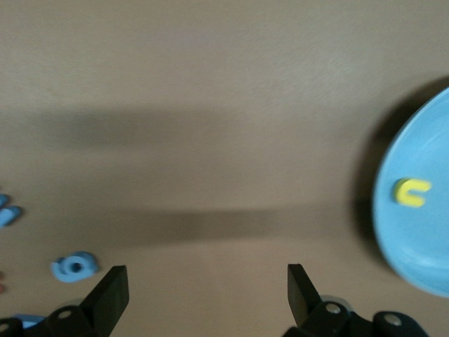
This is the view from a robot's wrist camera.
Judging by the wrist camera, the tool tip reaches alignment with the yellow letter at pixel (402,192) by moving up.
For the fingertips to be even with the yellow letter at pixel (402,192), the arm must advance 0.07 meters.
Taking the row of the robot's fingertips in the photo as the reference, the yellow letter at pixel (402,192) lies above it.
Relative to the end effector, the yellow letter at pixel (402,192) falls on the right.
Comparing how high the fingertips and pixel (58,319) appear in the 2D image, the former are higher.
